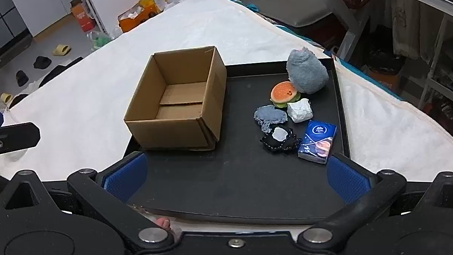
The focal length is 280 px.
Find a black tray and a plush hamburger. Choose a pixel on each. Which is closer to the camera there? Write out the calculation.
Black tray: pixel (238, 182), depth ≈ 45.5 cm
Plush hamburger: pixel (284, 92), depth ≈ 54.0 cm
Compare the depths: 45.5 < 54.0
Closer to the camera: black tray
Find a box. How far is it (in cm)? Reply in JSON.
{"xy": [175, 107], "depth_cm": 60.5}
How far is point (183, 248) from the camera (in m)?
0.05
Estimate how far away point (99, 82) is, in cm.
78.1
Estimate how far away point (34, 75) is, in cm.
190.9
